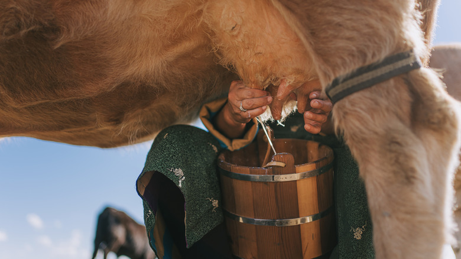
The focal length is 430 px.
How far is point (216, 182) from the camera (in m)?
1.187
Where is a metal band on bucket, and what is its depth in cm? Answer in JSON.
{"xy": [276, 177], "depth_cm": 103.5}
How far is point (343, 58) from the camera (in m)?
0.841
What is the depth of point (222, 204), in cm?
119.0
